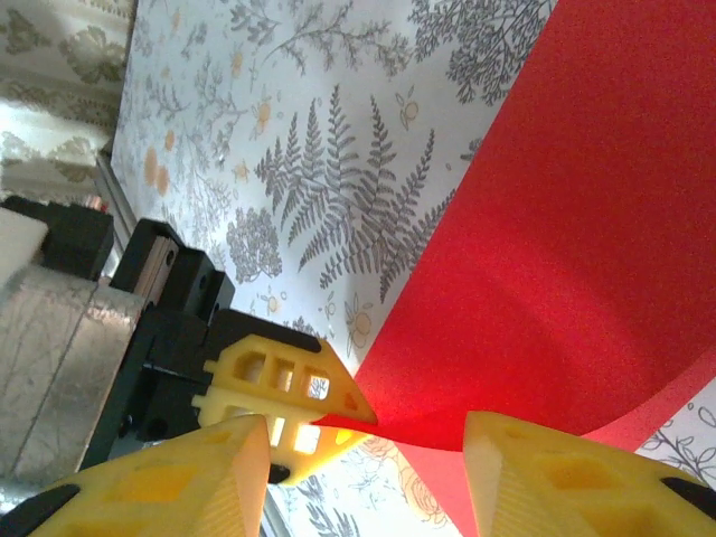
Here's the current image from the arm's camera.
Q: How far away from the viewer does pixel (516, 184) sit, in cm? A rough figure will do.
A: Approximately 15 centimetres.
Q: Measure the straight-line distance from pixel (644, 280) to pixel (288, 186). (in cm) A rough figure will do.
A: They're about 19 centimetres apart.
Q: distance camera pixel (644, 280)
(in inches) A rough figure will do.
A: Its depth is about 5 inches.
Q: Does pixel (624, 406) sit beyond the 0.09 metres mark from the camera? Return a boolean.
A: True
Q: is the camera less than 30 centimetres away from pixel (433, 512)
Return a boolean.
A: True
